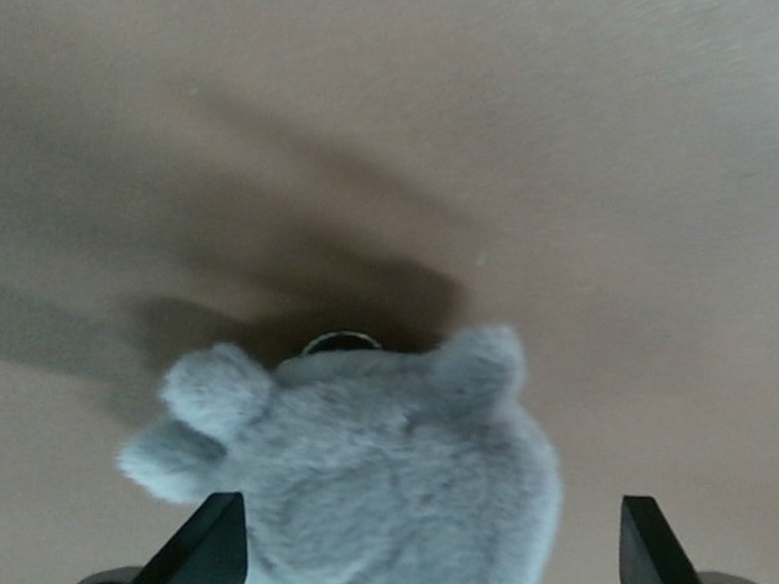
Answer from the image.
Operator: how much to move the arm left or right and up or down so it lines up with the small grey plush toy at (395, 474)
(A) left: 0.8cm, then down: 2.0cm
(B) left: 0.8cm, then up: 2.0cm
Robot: B
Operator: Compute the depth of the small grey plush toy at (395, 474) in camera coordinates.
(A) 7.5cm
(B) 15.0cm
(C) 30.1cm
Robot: B
